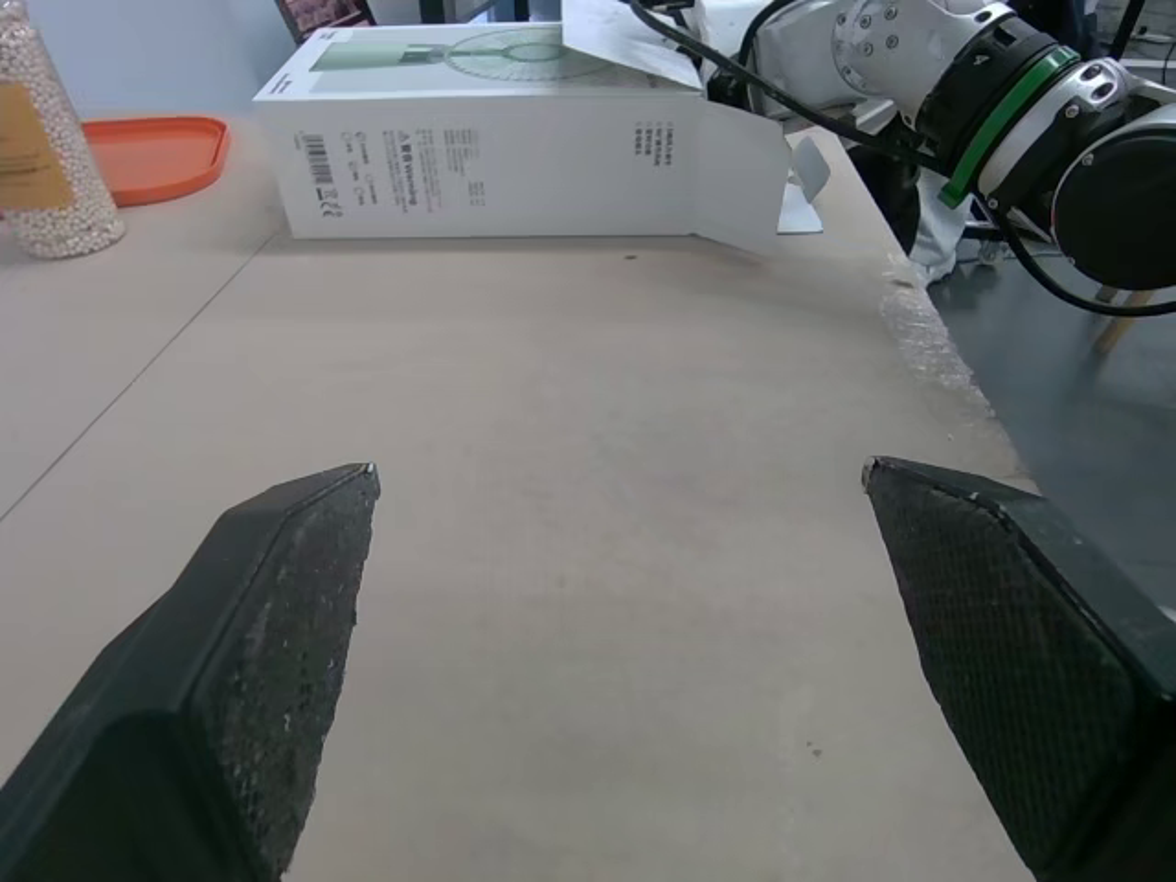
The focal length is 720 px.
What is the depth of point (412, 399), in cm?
32.1
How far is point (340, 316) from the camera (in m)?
0.379
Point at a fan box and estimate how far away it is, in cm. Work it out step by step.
Pixel: (577, 127)
Endpoints: (259, 114), (777, 127)
Size in pixels = sqrt((777 - 259)^2 + (127 - 114)^2) = 518 px
Real size ≈ 27.4 cm
Depth = focal length * real size / size in pixels = 720 * 27.4 / 518 = 38.1 cm
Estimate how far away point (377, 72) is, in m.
0.404
